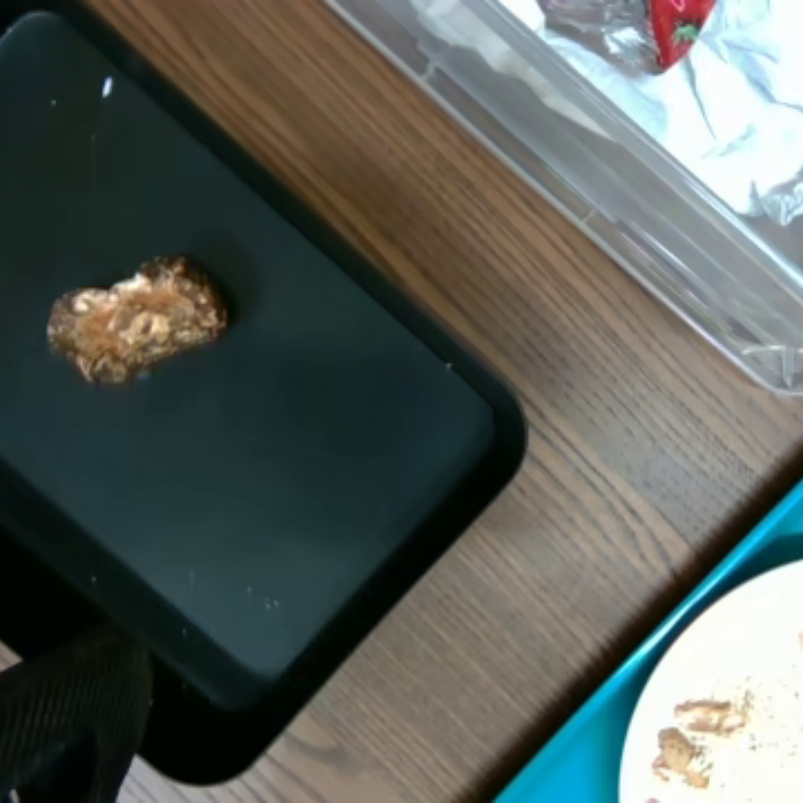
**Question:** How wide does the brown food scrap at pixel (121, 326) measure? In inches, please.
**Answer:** approx. 1.3 inches

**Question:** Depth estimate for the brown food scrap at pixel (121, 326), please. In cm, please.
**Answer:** approx. 27.2 centimetres

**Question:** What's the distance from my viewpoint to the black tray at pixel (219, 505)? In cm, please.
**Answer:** approx. 29.6 centimetres

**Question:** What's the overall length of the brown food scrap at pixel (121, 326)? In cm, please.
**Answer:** approx. 6.4 centimetres

